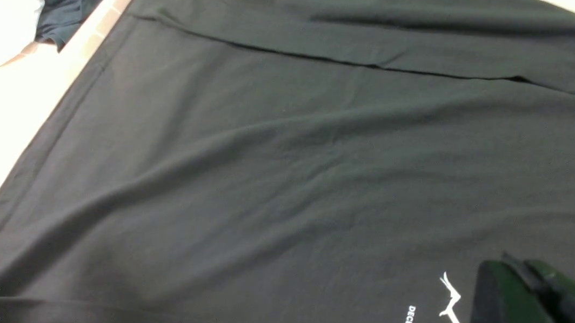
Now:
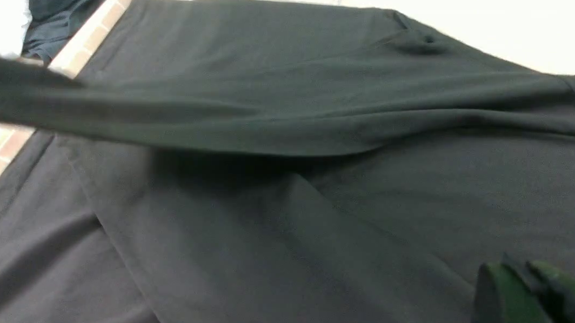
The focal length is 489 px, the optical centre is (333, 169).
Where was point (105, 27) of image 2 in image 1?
[116, 10]
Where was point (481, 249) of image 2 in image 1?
[499, 229]
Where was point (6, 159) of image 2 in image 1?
[23, 143]
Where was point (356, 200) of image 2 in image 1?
[371, 181]
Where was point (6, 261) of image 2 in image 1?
[25, 244]
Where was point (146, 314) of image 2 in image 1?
[163, 295]
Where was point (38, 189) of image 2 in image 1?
[55, 173]
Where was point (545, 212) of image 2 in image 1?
[564, 191]
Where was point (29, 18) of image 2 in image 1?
[42, 3]
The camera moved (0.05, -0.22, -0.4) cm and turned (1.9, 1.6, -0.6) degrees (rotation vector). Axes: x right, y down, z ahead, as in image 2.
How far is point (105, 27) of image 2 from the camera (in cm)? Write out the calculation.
Match in image 1: (116, 10)
Lens distortion: small
Corrected for the turn = (116, 10) rotated by (-1.9, -1.6, 0.6) degrees = (103, 24)
Disparity in y = 24 - 27 = -3 px, too small to triangulate
Estimated depth ≈ 60.6 cm
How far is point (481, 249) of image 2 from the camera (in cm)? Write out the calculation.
Match in image 1: (499, 229)
Lens distortion: small
Corrected for the turn = (499, 229) rotated by (-1.9, -1.6, 0.6) degrees = (484, 247)
Disparity in x = 484 - 481 = 3 px, too small to triangulate
Estimated depth ≈ 36.1 cm
